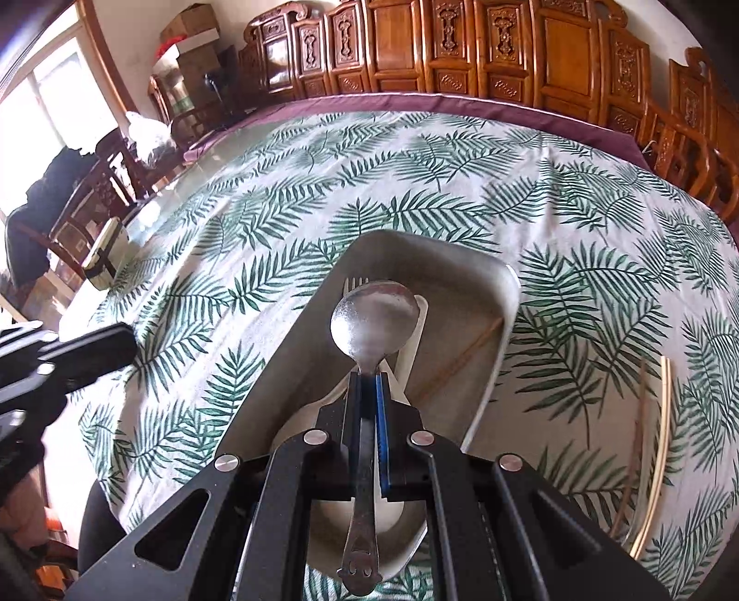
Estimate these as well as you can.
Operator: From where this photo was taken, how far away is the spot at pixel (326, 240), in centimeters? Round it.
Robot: 29 cm
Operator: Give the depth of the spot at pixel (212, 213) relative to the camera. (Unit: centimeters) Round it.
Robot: 39 cm
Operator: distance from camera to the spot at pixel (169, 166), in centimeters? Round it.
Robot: 122 cm
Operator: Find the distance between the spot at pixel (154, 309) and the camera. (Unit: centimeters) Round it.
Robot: 29 cm
